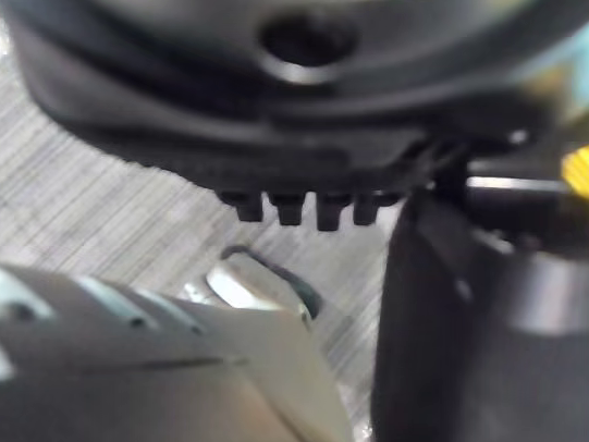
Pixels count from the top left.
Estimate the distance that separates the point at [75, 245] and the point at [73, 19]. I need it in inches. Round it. Approximately 25 inches
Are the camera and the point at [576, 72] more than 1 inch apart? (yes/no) Yes
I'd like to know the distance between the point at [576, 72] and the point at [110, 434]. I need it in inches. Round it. Approximately 4 inches
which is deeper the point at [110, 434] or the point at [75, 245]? The point at [75, 245]
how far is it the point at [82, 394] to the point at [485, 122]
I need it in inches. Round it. Approximately 3 inches
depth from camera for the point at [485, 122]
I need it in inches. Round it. Approximately 2 inches
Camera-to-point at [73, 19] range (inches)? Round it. Approximately 2 inches
